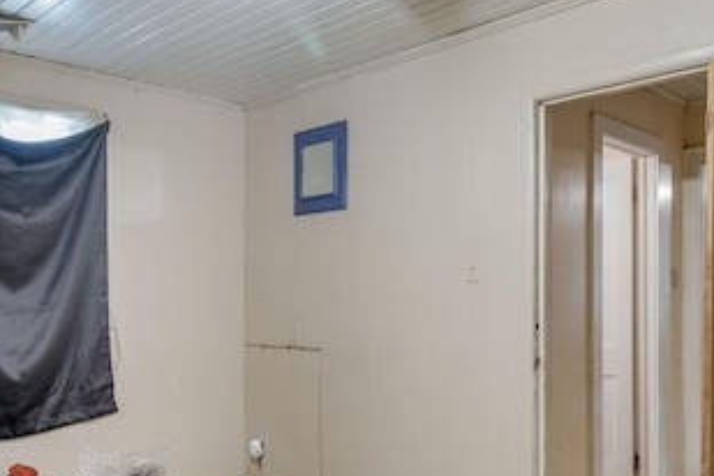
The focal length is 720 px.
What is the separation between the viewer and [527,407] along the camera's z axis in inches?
123

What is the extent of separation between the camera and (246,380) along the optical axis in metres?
4.89

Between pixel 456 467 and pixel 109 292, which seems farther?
pixel 109 292

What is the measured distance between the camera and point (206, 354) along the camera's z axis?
476 cm

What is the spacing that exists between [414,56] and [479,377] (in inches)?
65.7

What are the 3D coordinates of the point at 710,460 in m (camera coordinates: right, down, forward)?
(1.30, 0.82, 2.43)

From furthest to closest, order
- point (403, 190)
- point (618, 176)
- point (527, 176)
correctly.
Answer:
point (618, 176) > point (403, 190) > point (527, 176)

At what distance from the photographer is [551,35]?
3169 mm

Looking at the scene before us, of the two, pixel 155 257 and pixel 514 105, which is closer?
pixel 514 105

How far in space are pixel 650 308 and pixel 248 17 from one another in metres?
2.75

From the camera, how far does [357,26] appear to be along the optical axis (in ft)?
11.7

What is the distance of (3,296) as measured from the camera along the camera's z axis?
4004 millimetres

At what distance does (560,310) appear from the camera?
3497 mm

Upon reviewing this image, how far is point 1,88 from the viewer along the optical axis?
13.7ft

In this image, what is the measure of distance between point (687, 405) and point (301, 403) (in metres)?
2.44

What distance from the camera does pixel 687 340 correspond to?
4.32 metres

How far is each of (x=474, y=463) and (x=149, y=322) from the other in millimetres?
2210

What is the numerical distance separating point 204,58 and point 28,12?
831mm

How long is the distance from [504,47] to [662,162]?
1550 mm

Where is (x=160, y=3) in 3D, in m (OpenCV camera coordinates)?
(-0.80, -0.98, 3.40)

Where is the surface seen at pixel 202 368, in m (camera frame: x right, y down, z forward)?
(-0.95, 0.84, 4.74)

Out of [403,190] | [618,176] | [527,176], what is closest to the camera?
[527,176]

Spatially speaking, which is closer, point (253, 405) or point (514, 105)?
point (514, 105)
